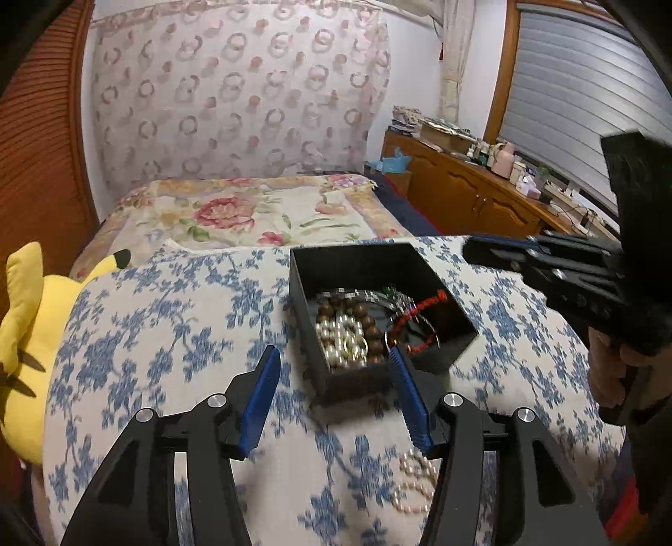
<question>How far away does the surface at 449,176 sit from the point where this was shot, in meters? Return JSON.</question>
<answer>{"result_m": 1.462}</answer>
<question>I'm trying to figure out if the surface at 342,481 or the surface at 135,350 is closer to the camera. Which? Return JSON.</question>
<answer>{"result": "surface at 342,481"}</answer>
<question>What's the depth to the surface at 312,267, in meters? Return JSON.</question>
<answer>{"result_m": 0.243}</answer>
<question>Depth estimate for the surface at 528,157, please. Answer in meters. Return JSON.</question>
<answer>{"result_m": 1.256}</answer>
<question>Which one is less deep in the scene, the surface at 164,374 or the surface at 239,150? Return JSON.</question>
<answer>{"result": "surface at 164,374"}</answer>
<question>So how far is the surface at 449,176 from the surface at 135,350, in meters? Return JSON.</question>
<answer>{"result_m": 1.762}</answer>
